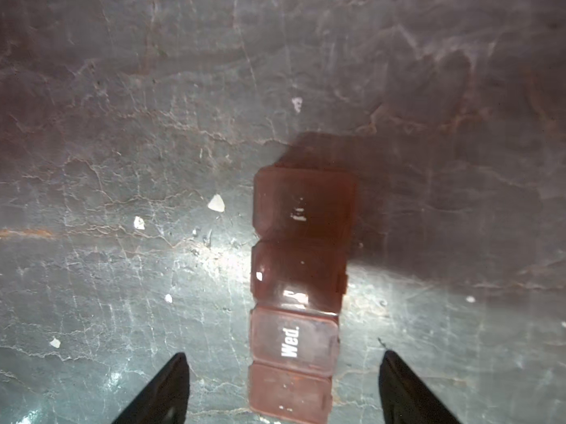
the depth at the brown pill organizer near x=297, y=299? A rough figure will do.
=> 5 inches
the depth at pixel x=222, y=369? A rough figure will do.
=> 6 inches
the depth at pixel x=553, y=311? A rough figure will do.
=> 5 inches
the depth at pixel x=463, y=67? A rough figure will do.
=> 4 inches
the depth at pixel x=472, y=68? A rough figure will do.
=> 4 inches
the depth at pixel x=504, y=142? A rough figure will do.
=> 4 inches
